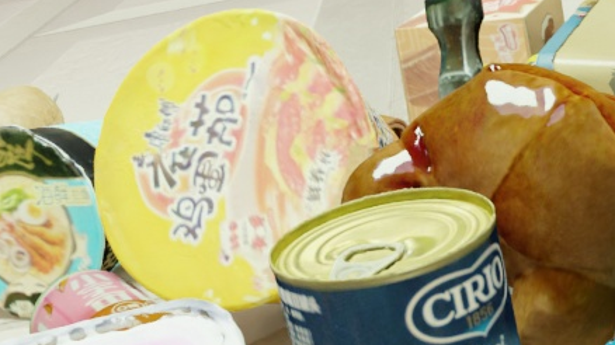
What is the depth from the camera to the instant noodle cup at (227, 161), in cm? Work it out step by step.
Edges: (318, 32), (137, 283)
Actual size parallel to the image plane ≈ 14.8 cm
Size in pixels = √((318 - 137)² + (283 - 32)²) = 309 px
Focal length ≈ 1290 px
Distance from the camera = focal length · actual size / size in pixels = 1290 · 14.8 / 309 = 61.8 cm
